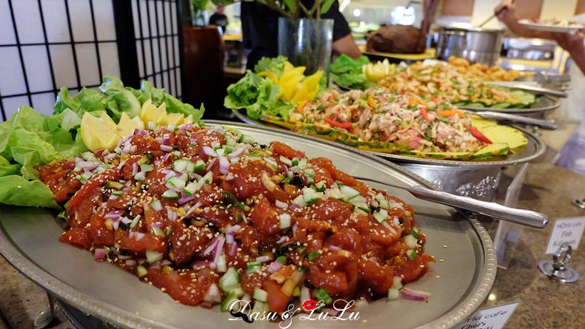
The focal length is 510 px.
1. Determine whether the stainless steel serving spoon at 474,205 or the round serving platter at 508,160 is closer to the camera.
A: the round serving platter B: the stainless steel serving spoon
B
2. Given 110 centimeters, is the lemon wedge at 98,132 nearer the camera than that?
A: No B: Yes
B
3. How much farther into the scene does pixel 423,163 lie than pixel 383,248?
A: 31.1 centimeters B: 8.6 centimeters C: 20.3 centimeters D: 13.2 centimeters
C
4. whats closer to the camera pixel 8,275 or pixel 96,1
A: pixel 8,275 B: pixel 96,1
A
